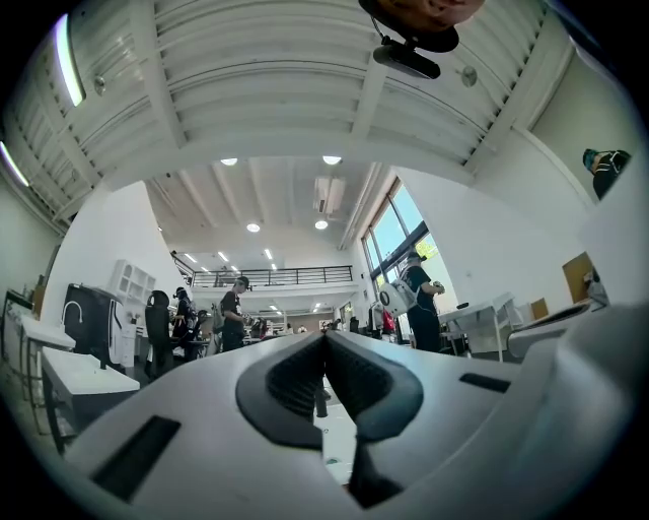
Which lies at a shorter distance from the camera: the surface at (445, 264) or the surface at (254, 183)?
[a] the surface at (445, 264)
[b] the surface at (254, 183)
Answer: [a]
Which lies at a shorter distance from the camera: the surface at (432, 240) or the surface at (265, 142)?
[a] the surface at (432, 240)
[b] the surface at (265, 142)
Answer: [b]
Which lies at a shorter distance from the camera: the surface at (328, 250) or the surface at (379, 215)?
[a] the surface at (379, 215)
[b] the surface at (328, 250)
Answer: [a]
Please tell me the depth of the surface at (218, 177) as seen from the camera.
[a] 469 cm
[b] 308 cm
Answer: [a]
